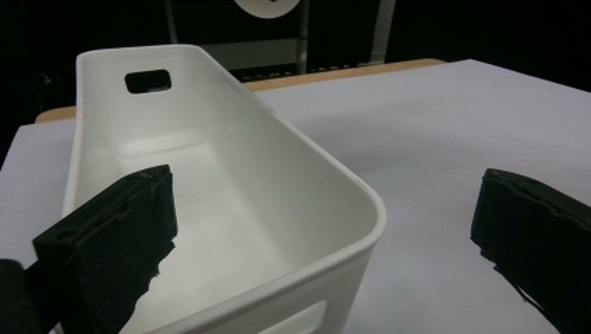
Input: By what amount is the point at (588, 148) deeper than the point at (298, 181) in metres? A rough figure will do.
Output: 0.19 metres
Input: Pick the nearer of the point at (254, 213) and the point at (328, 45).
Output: the point at (254, 213)
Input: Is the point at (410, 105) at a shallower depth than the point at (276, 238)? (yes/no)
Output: no
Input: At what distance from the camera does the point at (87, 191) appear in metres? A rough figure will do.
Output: 0.12 metres
